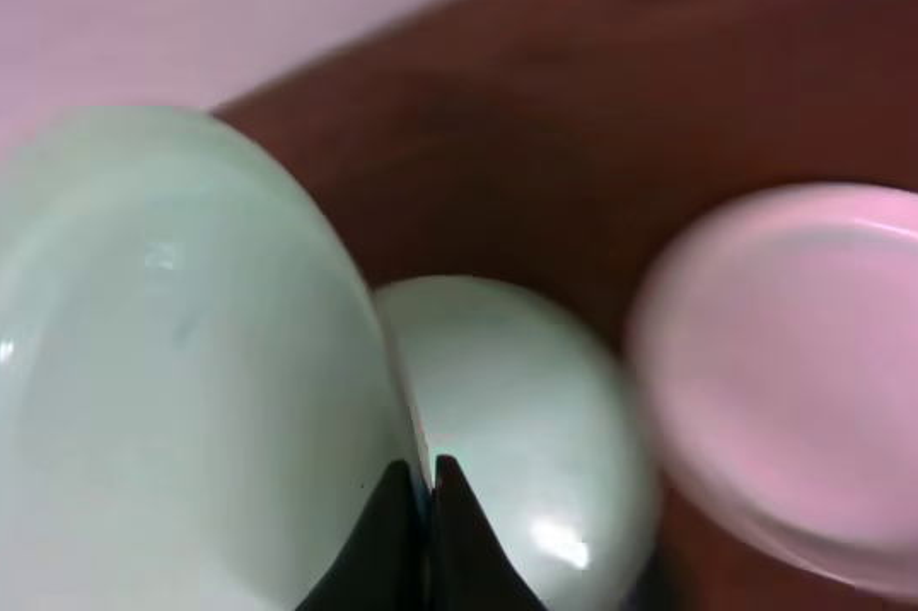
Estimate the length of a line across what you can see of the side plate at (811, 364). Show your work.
Actual size ≈ 18.4 cm
Edges: (795, 186), (795, 565)
Apparent size = 565 − 186 = 379 px
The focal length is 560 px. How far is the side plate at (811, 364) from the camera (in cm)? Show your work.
Distance from the camera = focal length × actual size ÷ apparent size = 560 × 18.4 ÷ 379 = 27.2 cm
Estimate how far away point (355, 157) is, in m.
0.397
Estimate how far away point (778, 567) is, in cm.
25.4
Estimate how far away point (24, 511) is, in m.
0.136
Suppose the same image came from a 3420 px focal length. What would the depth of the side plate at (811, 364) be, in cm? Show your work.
Distance from the camera = focal length × actual size ÷ apparent size = 3420 × 18.4 ÷ 379 = 166.0 cm
